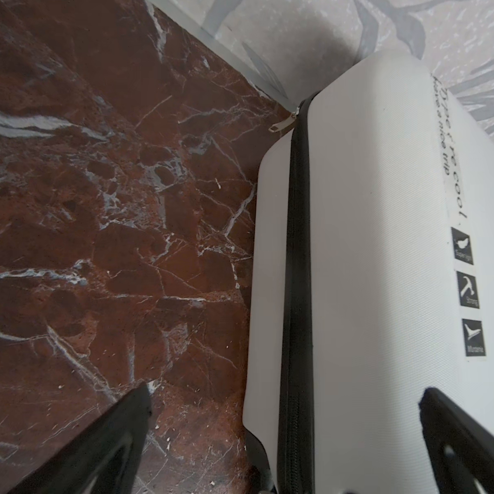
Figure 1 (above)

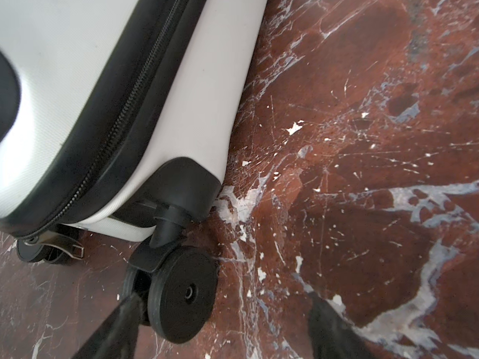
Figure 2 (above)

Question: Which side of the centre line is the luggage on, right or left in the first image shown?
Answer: right

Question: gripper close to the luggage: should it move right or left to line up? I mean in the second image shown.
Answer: left

